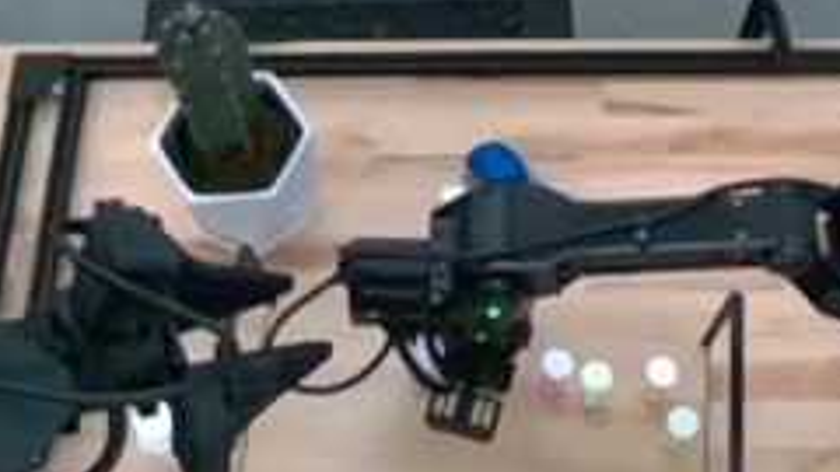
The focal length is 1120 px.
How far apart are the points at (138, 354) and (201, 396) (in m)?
0.050
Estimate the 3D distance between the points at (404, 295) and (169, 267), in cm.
25.4
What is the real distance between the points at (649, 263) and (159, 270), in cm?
32.5
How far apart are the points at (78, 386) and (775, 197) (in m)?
0.429
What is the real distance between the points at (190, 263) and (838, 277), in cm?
40.1
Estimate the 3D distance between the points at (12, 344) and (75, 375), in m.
0.083
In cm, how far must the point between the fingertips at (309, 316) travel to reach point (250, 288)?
4.0
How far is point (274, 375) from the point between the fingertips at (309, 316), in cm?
5.5
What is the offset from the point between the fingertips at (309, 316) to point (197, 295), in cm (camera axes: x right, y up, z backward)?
-6.4, 1.2, 0.3
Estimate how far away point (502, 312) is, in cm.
79.1
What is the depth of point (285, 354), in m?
0.602
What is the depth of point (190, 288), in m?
0.640
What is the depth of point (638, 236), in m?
0.713
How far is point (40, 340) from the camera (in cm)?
55.8
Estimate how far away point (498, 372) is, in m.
0.881
